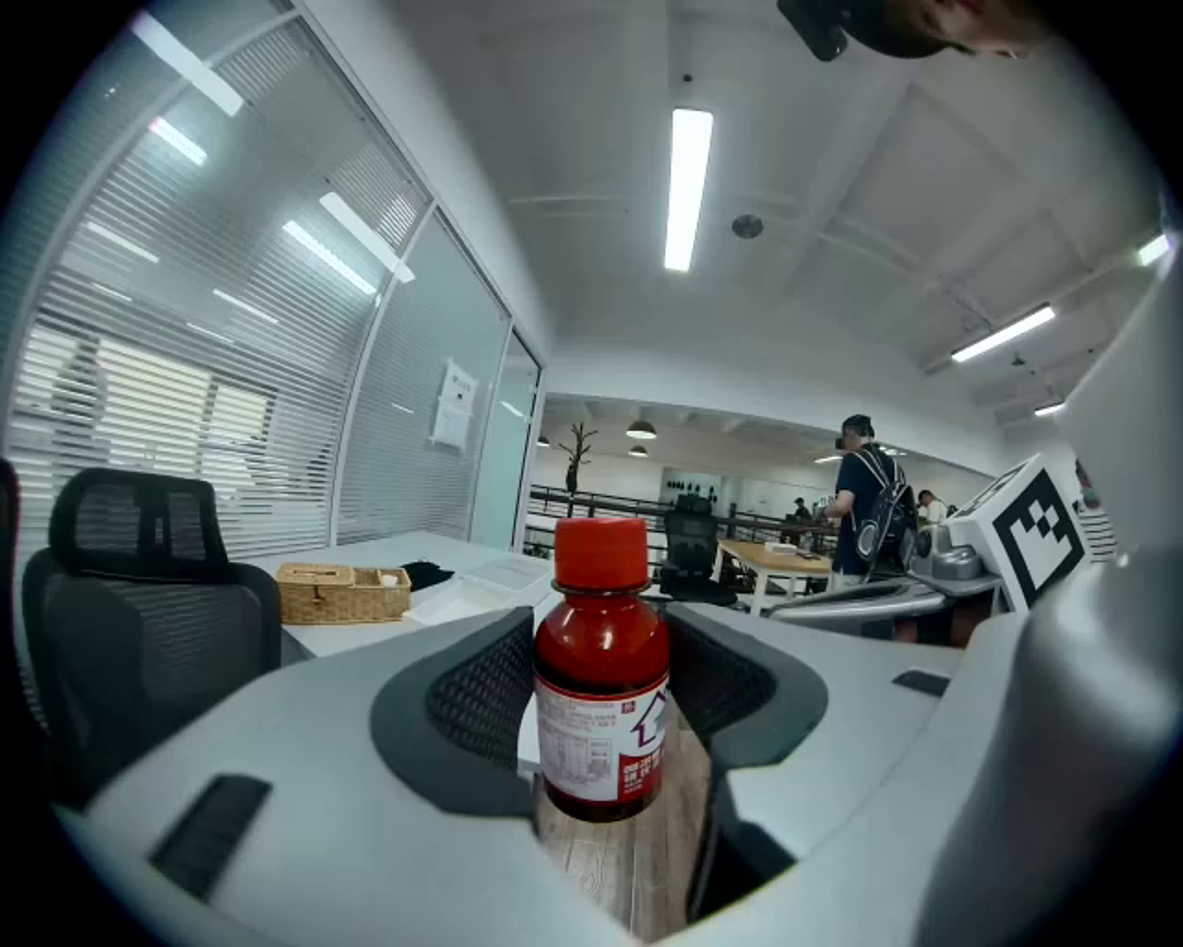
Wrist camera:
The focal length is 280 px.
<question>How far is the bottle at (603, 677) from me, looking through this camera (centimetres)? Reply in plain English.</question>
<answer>The camera depth at the bottle at (603, 677) is 7.0 cm.</answer>
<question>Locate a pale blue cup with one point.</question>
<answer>The camera can't see the pale blue cup from here.</answer>
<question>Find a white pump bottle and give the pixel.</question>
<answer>No white pump bottle in view, so I can't say.</answer>
